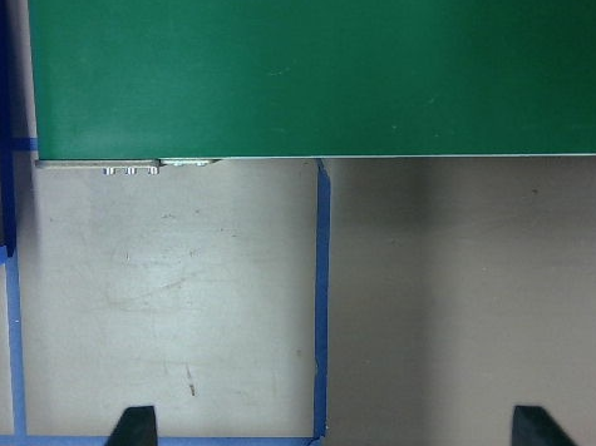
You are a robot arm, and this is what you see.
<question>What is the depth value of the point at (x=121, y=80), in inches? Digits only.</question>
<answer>14.3</answer>
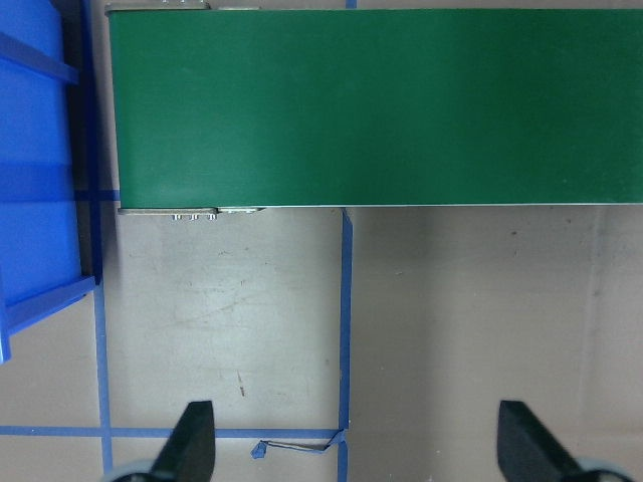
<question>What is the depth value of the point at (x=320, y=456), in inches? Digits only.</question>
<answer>18.8</answer>
